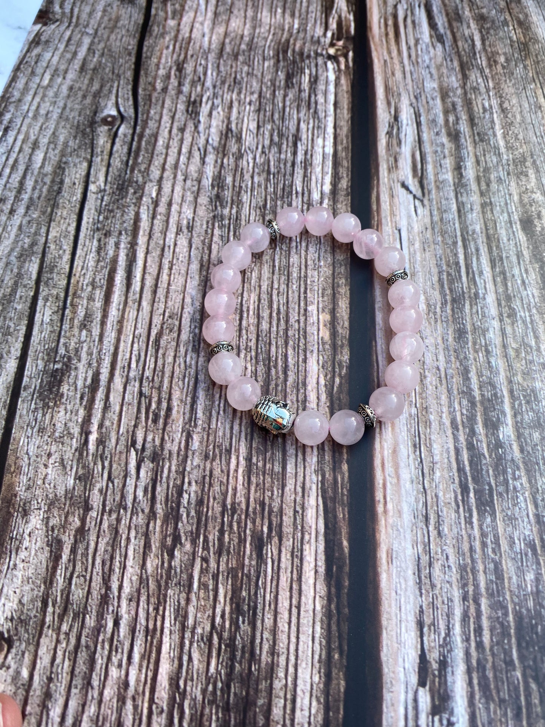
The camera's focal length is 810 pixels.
- camera depth of the bracelet seen at (399, 324): 242 mm
- width of the bracelet seen at (399, 324) in scene: 68 mm
